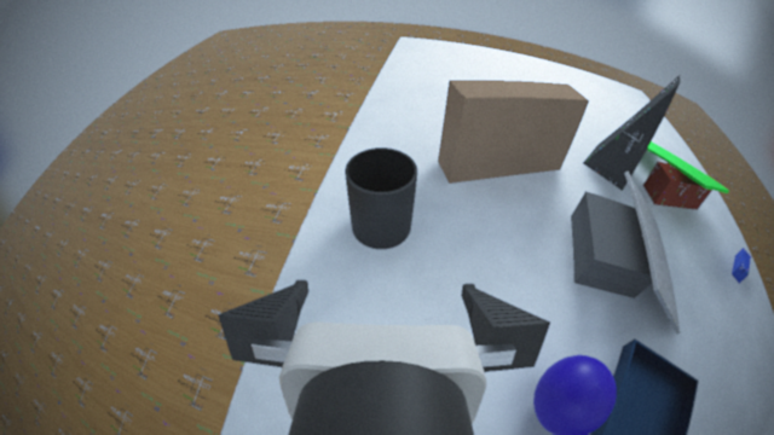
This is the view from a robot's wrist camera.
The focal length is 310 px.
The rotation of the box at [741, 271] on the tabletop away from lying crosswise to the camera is 32 degrees.
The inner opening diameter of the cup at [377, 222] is 6.0 cm.
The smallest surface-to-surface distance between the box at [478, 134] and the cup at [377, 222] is 7.3 cm.
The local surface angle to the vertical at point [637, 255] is 90 degrees.
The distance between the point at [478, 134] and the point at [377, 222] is 15.3 cm.
